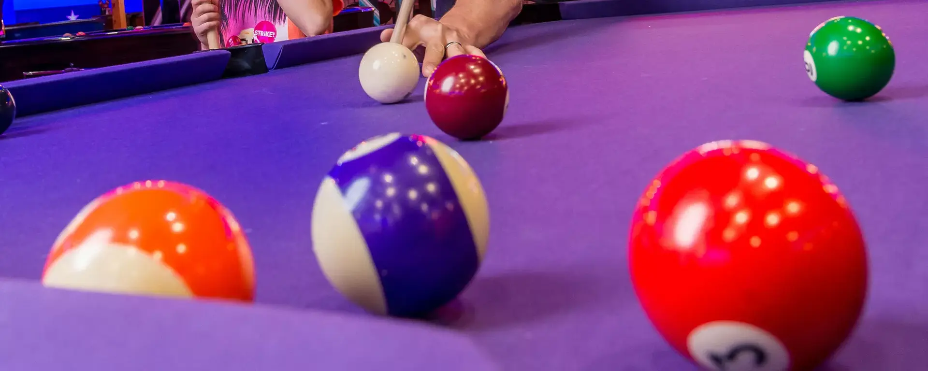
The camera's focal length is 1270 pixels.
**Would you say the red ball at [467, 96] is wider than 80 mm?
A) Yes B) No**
B

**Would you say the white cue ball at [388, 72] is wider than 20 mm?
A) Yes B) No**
A

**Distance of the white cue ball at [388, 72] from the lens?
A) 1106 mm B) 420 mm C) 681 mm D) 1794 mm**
A

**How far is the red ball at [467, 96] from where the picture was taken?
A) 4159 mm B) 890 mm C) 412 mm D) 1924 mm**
B

